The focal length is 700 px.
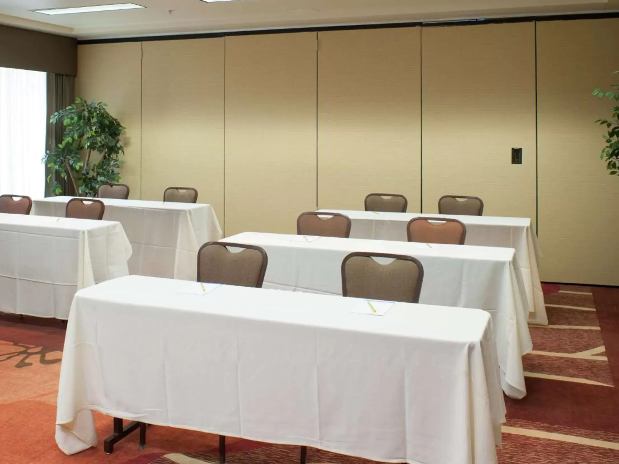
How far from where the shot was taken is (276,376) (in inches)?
111

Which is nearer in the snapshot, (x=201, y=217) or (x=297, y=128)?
(x=201, y=217)

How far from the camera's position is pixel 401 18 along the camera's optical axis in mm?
7854

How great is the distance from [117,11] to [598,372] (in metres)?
6.03

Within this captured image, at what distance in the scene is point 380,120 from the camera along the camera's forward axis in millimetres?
8217

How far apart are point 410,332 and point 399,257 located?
986 millimetres

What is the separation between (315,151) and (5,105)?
3.98 metres

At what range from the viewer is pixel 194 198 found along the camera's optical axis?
24.6 feet

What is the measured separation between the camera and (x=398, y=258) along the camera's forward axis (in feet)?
11.8

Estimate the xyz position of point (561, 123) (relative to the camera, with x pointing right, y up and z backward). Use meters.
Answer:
(2.70, 1.17, -7.51)

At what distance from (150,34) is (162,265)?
3.92 metres

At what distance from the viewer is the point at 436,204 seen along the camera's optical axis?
8.08 metres

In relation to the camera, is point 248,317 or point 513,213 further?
point 513,213

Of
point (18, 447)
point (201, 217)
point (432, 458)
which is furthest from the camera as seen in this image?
point (201, 217)

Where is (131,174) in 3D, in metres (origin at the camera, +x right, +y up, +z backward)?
(-2.46, 0.80, -9.54)

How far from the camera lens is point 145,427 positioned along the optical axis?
3.34 m

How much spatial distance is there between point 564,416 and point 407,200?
4.25 meters

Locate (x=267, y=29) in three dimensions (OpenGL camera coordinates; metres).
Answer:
(-0.52, 2.51, -8.60)

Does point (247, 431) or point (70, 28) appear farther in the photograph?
point (70, 28)

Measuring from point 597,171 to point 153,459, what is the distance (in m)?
5.89

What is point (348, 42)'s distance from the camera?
8.29m

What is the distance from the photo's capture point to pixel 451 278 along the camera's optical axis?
14.1ft

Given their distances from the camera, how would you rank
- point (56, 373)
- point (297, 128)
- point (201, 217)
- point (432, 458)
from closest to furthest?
point (432, 458)
point (56, 373)
point (201, 217)
point (297, 128)
